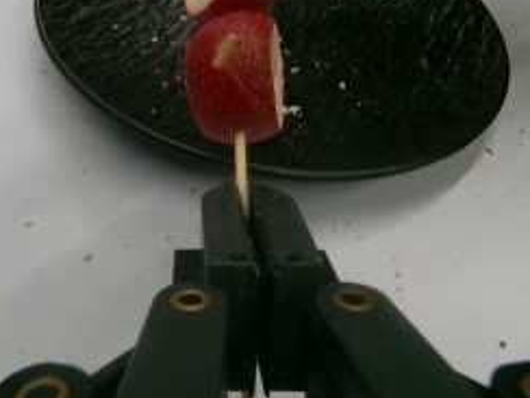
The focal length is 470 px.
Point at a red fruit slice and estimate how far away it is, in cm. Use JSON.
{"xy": [235, 81], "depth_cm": 8.8}
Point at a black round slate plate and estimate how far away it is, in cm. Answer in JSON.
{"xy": [396, 46], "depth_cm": 21.9}
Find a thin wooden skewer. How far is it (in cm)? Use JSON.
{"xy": [242, 135], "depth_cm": 9.5}
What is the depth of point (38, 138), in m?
0.180
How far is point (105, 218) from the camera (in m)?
0.162
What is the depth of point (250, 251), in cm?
8.2
